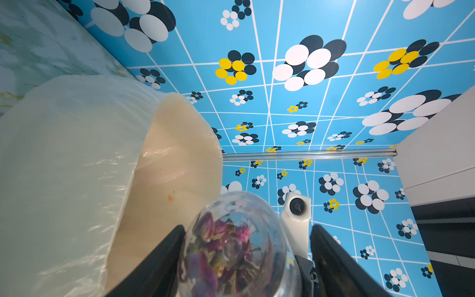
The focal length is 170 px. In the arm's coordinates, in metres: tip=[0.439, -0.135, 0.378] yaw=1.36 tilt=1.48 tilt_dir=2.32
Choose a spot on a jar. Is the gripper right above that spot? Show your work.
Jar: at (231, 257)
Going straight down, the gripper lands at: (105, 234)
Error right in the image ≈ -0.019 m (measured parallel to the ground, though from here the point appears right of the landing spot)
Error up in the image ≈ -0.009 m
Image right, in the arm's axes = (cos(yaw), sin(yaw)) = (cos(1.36), sin(1.36)) = (0.209, 0.978)
Image up, in the arm's axes = (-sin(yaw), cos(yaw)) = (-0.978, 0.209)
Move = error right · image right + error up · image up = -0.019 · (0.209, 0.978) + (-0.009) · (-0.978, 0.209) = (0.005, -0.020) m
New position = tip + move = (0.439, -0.135) + (0.005, -0.020) = (0.444, -0.155) m
Length of the move = √(0.005² + (-0.020)²) = 0.021 m
Lined up (within 0.02 m)? 0.021 ≥ 0.02, so no
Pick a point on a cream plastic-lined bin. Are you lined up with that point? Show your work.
Cream plastic-lined bin: at (167, 143)
Going straight down, the gripper lands at: (105, 234)
Error right in the image ≈ 0.108 m
Error up in the image ≈ 0.118 m
Image right, in the arm's axes = (cos(yaw), sin(yaw)) = (cos(1.36), sin(1.36)) = (0.209, 0.978)
Image up, in the arm's axes = (-sin(yaw), cos(yaw)) = (-0.978, 0.209)
Move = error right · image right + error up · image up = 0.108 · (0.209, 0.978) + 0.118 · (-0.978, 0.209) = (-0.093, 0.130) m
New position = tip + move = (0.439, -0.135) + (-0.093, 0.130) = (0.346, -0.005) m
Length of the move = √((-0.093)² + 0.130²) = 0.160 m
Lined up (within 0.02 m)? 0.160 ≥ 0.02, so no
